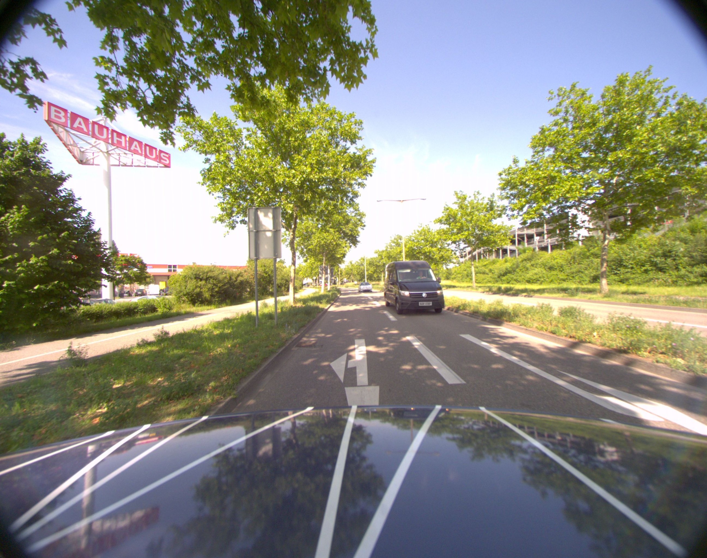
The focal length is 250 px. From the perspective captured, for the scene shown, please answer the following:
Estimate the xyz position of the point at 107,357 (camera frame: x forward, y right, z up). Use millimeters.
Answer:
(6081, -6070, -1860)

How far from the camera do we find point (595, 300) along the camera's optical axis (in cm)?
1326

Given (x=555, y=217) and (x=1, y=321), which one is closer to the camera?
(x=1, y=321)

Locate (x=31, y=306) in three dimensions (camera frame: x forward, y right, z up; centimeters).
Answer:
(737, -960, -74)

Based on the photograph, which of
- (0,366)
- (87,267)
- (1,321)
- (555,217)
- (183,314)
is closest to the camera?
(0,366)

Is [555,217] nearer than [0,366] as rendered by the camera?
No

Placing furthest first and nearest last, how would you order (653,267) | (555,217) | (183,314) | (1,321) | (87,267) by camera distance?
1. (653,267)
2. (555,217)
3. (183,314)
4. (87,267)
5. (1,321)

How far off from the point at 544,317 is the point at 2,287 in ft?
50.6

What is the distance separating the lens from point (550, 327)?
21.7ft

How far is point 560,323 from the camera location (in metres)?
7.29

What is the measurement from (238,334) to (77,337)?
241 inches

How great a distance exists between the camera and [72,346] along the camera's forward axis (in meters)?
7.42

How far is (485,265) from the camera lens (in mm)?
60678

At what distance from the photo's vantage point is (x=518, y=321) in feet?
26.0

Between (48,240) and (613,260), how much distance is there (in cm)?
4257

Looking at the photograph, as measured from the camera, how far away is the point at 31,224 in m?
7.33

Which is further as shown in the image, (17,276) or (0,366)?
(17,276)

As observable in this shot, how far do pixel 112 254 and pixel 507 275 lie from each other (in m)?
50.3

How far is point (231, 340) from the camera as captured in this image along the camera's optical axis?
719cm

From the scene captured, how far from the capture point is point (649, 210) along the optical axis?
1309cm

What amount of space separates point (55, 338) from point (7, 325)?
124 centimetres

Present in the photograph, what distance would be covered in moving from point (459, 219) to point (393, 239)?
35793 millimetres

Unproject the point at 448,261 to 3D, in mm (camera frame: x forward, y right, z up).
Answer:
(43432, 16292, 3539)
